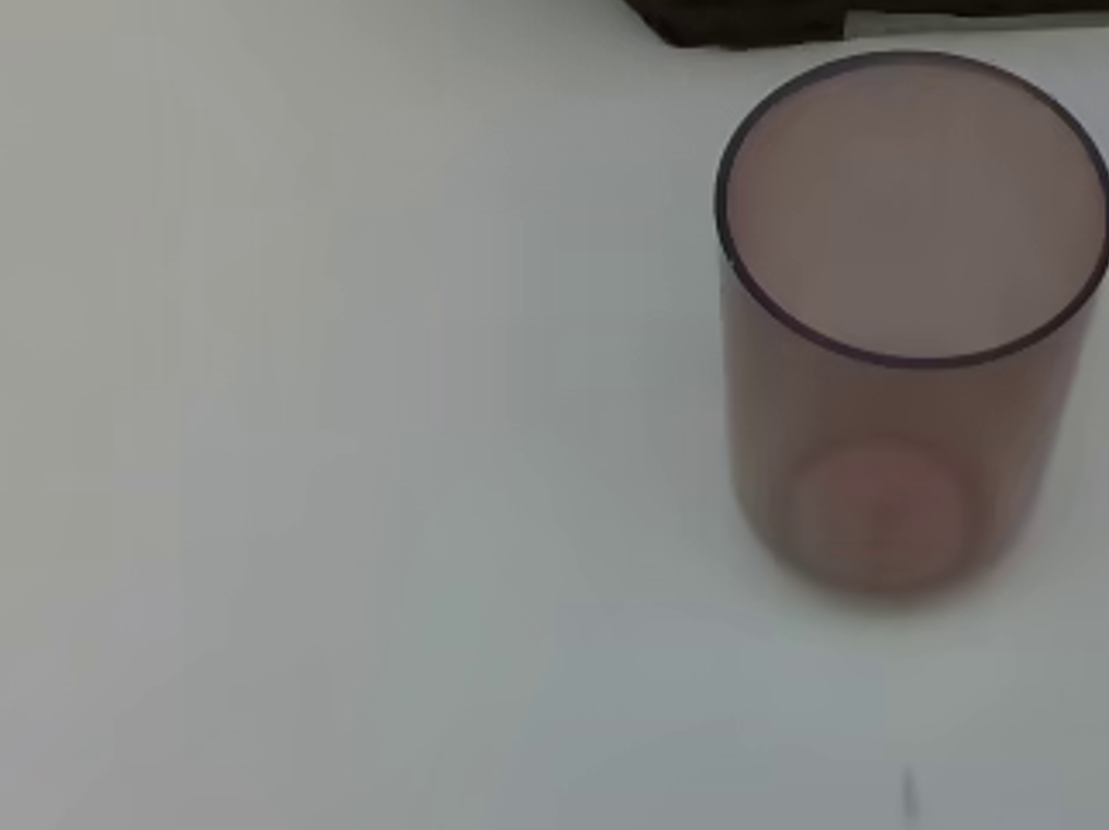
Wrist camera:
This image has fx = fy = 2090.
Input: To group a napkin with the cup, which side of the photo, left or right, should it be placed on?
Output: right
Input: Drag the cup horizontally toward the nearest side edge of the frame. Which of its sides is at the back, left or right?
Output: left
